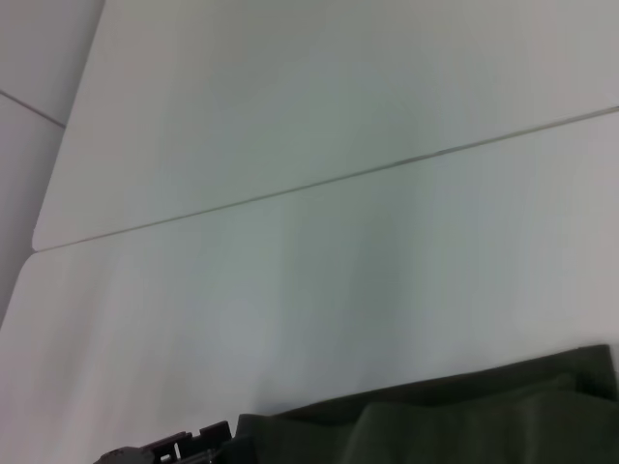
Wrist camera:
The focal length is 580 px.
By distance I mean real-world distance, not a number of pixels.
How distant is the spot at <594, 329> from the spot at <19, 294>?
Around 682 mm.
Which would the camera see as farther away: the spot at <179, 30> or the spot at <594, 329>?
The spot at <179, 30>.
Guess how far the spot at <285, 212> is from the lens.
Around 486 mm.
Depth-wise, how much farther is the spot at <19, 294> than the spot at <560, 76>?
Around 377 mm.
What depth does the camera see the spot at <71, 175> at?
Around 789 mm.
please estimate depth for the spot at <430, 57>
Around 448 mm.
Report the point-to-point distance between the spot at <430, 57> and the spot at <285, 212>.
Around 166 mm.
